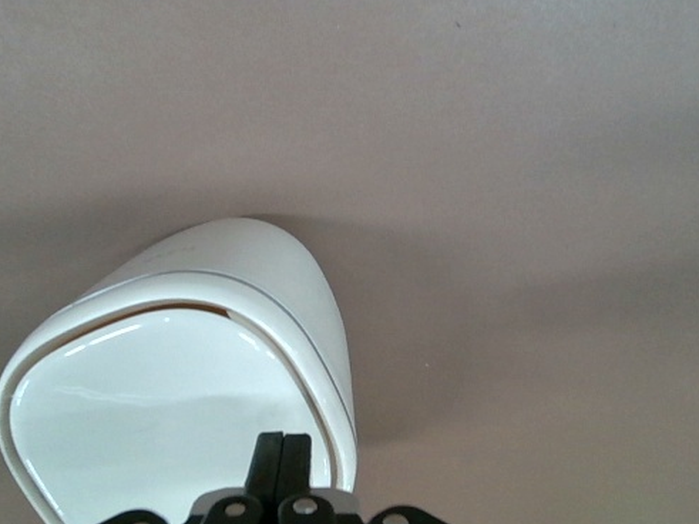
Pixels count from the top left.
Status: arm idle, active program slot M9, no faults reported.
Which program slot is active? The active program slot is M9.
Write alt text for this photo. A glossy, rounded object sits on a plain surface, with a gripper at the bottom edge.
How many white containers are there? Just one.
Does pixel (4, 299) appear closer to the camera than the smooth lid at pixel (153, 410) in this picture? nope
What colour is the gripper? The gripper is mostly black, with some grey parts.
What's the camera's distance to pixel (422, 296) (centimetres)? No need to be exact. 32 cm
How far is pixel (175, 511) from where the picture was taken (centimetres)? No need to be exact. 19 cm
